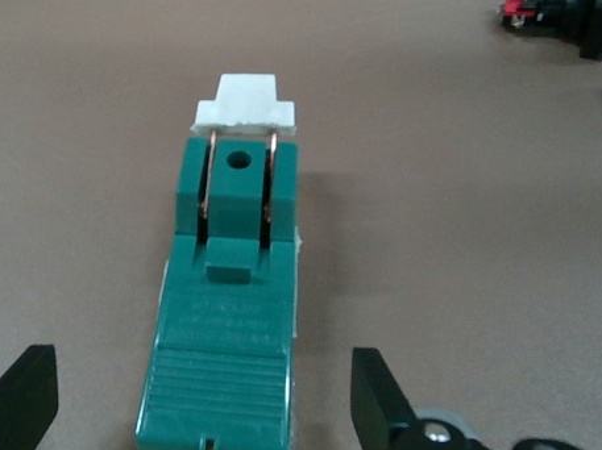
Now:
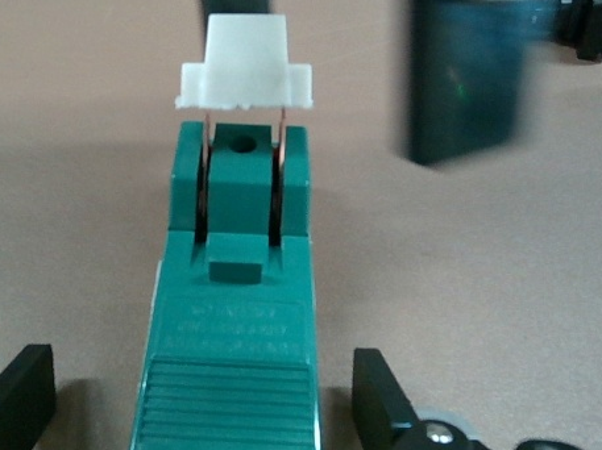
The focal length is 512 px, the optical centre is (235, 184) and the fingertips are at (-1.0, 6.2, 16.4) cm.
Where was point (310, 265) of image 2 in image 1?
[294, 267]
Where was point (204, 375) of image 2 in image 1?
[199, 360]
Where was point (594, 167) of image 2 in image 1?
[577, 171]
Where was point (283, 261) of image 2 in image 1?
[270, 264]
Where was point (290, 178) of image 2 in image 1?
[279, 191]
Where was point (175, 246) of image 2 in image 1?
[180, 249]
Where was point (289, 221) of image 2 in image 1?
[277, 229]
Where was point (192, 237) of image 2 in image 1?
[195, 240]
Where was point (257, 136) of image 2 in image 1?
[253, 152]
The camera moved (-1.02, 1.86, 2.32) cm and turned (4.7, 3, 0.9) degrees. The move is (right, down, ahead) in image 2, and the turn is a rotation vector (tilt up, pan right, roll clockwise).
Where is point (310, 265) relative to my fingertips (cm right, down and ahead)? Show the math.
Same point in image 1: (294, 267)
Lens distortion: small
Without the rotation = (294, 267) rotated by (-4.7, -3, -0.9) degrees = (269, 310)
Parallax in y = 310 - 265 = 45 px
Pixels from centre = 310 - 184 = 126 px
Depth = (focal length * move down - pixels from centre * move ahead) / parallax = (512 * 1.86 - 126 * 2.32) / 45 = (952.32 - 292.32) / 45 = 660 / 45 = 14.7 cm
Right of the camera = (x - centre x) * depth / focal length = (310 - 235) * 14.7 / 512 = 2.2 cm
Down from the camera = (y - centre y) * depth / focal length = (265 - 184) * 14.7 / 512 = 2.3 cm
From the fingertips = (right, down, depth) - fingertips = (2.2, 2.3, 14.7) - (-1.0, 6.2, 16.4) = (3.2, -3.9, -1.7) cm
Is that point where the fingertips would close? no
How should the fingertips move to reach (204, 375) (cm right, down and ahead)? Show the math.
Same point in image 1: (199, 360)
Lens distortion: small
Without the rotation = (199, 360) rotated by (-4.7, -3, -0.9) degrees = (174, 410)
Parallax in y = 410 - 375 = 35 px
Pixels from centre = 410 - 184 = 226 px
Depth = (focal length * move down - pixels from centre * move ahead) / parallax = (512 * 1.86 - 226 * 2.32) / 35 = (952.32 - 524.32) / 35 = 428 / 35 = 12.2 cm
Right of the camera = (x - centre x) * depth / focal length = (204 - 235) * 12.2 / 512 = -0.7 cm
Down from the camera = (y - centre y) * depth / focal length = (375 - 184) * 12.2 / 512 = 4.6 cm
From the fingertips = (right, down, depth) - fingertips = (-0.7, 4.6, 12.2) - (-1.0, 6.2, 16.4) = (0.3, -1.6, -4.2) cm
Is that point where the fingertips would close? no
